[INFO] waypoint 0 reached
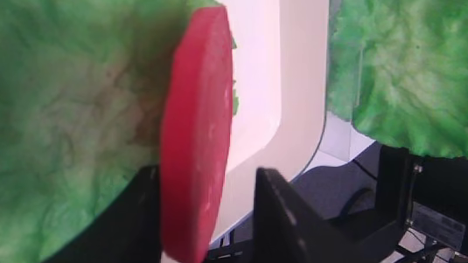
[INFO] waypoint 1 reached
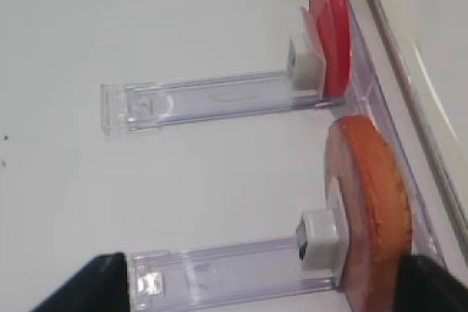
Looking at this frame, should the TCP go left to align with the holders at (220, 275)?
yes

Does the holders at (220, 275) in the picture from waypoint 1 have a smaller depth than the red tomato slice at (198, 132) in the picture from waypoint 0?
no

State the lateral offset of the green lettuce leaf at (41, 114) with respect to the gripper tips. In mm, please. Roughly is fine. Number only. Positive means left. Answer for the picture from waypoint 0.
+52

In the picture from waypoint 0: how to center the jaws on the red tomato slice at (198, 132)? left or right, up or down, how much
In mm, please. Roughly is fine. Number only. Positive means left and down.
+3, -22

